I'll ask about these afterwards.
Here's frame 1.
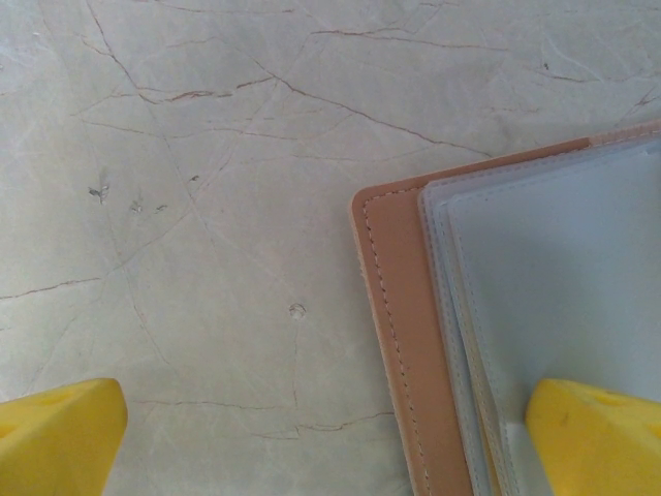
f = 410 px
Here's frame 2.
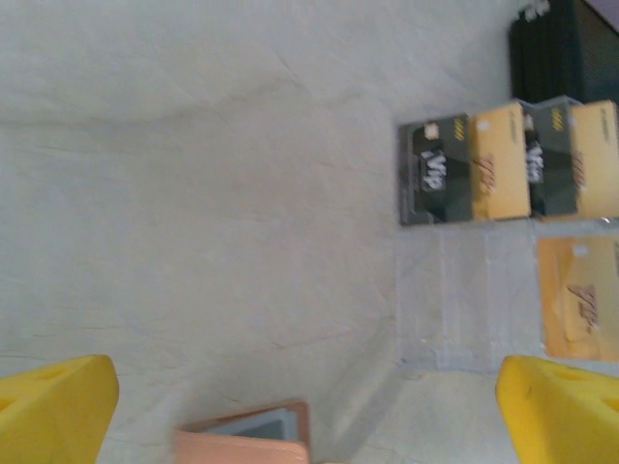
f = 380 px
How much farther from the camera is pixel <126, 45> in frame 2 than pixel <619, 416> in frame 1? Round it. 14 centimetres
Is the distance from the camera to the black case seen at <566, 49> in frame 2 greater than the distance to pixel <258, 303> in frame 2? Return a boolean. True
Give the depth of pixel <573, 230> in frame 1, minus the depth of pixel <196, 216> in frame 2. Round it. -13 centimetres
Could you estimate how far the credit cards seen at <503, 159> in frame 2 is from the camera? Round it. Approximately 28 centimetres
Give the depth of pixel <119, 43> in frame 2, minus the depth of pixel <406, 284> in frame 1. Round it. 11 centimetres
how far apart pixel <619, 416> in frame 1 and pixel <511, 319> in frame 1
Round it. Approximately 3 centimetres
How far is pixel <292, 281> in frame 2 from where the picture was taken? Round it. Approximately 25 centimetres
